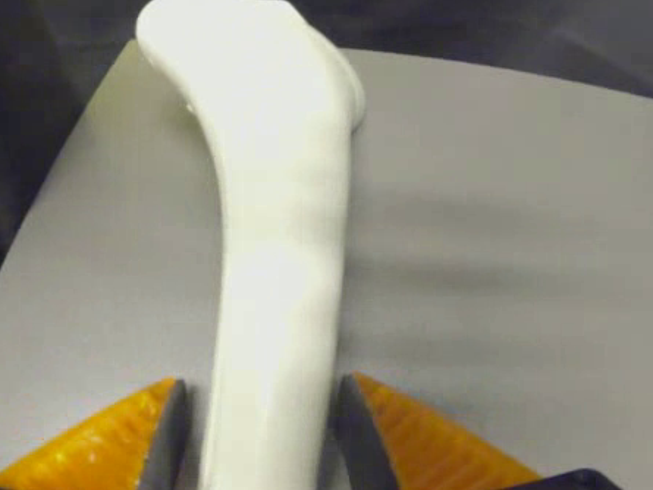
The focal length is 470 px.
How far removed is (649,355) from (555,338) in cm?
4.6

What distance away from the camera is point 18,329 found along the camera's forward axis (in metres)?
0.132

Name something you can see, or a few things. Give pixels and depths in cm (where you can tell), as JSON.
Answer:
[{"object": "grey table", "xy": [564, 251], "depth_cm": 15.7}, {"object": "garment steamer", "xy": [269, 251]}]

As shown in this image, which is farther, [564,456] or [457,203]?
[457,203]

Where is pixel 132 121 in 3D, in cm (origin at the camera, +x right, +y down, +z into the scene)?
(-8.0, -5.9, 17.9)

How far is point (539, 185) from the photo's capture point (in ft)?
0.562

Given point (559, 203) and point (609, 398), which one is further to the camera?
point (559, 203)

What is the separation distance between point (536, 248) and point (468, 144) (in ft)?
0.180

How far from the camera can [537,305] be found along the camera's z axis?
0.147 meters

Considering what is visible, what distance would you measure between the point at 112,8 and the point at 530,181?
541mm

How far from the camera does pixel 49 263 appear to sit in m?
0.145

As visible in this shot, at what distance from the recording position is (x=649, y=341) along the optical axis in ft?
0.465

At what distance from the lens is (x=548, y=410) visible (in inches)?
5.09

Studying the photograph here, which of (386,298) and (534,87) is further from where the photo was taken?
(534,87)

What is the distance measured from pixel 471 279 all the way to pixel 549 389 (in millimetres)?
50

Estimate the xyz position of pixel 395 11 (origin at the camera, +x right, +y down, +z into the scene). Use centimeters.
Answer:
(8.7, -30.1, 47.3)

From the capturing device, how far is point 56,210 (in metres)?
0.156

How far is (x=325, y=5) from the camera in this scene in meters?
0.470
